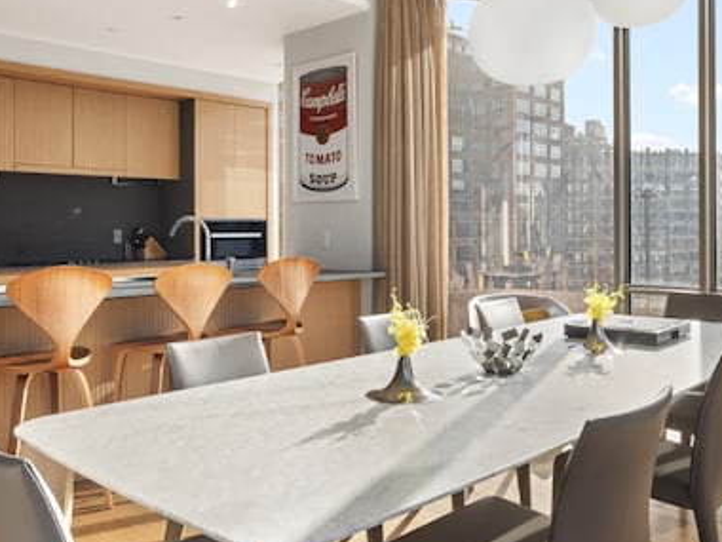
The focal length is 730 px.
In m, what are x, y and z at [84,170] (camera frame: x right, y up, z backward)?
(-2.30, 0.84, -6.13)

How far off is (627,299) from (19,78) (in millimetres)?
4782

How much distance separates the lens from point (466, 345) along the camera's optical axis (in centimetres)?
277

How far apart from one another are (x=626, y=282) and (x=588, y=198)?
61 centimetres

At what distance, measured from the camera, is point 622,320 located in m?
3.15

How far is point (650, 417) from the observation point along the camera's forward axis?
136 centimetres

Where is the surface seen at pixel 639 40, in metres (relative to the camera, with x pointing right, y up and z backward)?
(1.81, 1.50, -4.62)

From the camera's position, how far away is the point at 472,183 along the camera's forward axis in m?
5.01

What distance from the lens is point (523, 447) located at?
59.4 inches

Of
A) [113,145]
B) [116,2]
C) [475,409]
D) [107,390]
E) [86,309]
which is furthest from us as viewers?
[113,145]

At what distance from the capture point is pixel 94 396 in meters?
3.49

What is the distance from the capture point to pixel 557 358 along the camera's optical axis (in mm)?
2485

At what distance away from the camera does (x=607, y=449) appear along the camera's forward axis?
4.28 feet

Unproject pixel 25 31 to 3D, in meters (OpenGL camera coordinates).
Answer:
(-2.42, 1.73, -5.28)

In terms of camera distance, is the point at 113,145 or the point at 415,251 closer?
the point at 415,251

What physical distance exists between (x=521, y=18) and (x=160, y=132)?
195 inches

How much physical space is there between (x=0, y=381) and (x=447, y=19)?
3485 mm

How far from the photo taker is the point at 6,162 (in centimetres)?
564

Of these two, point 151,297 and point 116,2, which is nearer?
point 151,297

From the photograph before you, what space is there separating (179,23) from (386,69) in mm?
1546

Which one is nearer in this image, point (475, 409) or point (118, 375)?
point (475, 409)

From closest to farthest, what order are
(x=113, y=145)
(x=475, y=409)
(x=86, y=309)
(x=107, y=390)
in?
(x=475, y=409)
(x=86, y=309)
(x=107, y=390)
(x=113, y=145)

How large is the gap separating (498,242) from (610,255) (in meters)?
0.75
